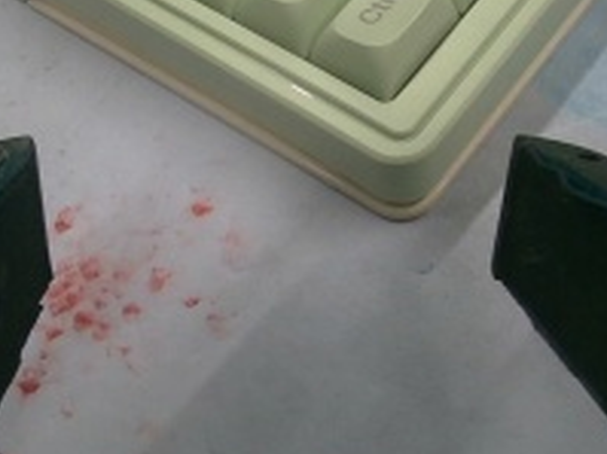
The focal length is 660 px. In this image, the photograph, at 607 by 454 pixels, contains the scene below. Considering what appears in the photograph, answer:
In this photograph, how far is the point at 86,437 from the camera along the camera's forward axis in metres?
0.123

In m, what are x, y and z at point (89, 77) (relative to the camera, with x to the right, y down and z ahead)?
(-0.054, -0.038, 0.162)

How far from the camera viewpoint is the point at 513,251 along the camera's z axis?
0.103 meters

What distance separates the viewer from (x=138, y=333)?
130mm

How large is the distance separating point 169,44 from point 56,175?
0.042 meters

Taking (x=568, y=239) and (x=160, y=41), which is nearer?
(x=568, y=239)

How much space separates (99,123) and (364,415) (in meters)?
0.092

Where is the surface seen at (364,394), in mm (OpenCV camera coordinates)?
(10, 30, 119)

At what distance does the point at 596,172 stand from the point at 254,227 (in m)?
0.067

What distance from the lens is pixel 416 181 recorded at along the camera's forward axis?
0.121m

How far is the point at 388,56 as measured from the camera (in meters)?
0.116

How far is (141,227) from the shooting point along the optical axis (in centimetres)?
14.1

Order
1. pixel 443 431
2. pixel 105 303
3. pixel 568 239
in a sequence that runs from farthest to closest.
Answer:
pixel 105 303 > pixel 443 431 > pixel 568 239

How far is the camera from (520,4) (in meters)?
0.124

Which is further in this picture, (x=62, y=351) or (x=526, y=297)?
(x=62, y=351)

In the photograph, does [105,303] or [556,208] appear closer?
[556,208]

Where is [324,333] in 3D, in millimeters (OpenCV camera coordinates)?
(4, 20, 125)

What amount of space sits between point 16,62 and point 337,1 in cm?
9.4

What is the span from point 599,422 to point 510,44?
0.066 meters

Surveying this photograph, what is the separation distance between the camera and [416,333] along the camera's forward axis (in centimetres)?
12.2

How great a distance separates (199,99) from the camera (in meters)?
0.149

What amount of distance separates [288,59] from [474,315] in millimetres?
58

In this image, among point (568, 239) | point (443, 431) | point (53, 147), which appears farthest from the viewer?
point (53, 147)
